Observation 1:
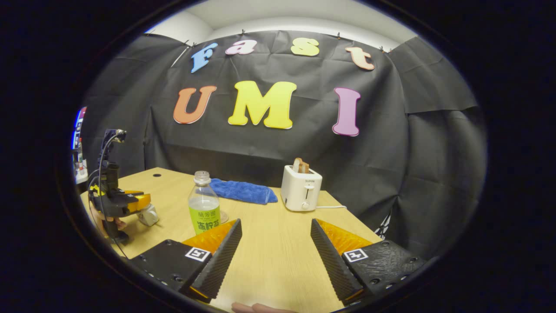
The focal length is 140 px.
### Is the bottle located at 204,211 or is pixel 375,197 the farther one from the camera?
Pixel 375,197

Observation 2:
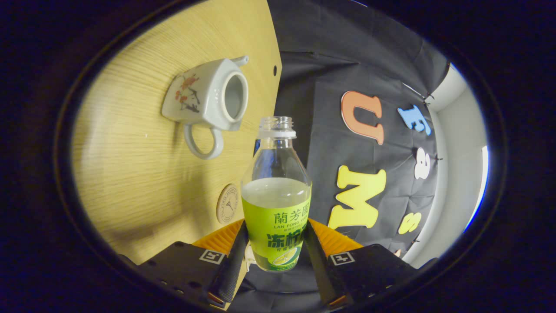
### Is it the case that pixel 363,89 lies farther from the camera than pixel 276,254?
Yes

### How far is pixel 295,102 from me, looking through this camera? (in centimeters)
Around 61.2 cm

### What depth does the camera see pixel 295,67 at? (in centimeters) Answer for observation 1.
Around 68.6 cm

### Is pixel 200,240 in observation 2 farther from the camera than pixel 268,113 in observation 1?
No

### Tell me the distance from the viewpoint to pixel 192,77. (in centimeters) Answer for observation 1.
Around 72.8 cm

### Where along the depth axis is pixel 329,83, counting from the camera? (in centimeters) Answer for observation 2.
Around 54.4 cm

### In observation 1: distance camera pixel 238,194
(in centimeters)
Around 62.1 cm

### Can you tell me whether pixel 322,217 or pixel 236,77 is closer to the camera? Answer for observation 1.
Pixel 322,217

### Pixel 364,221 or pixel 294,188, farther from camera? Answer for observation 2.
Pixel 364,221

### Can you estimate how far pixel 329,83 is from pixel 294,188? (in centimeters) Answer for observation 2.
Around 70.6 cm

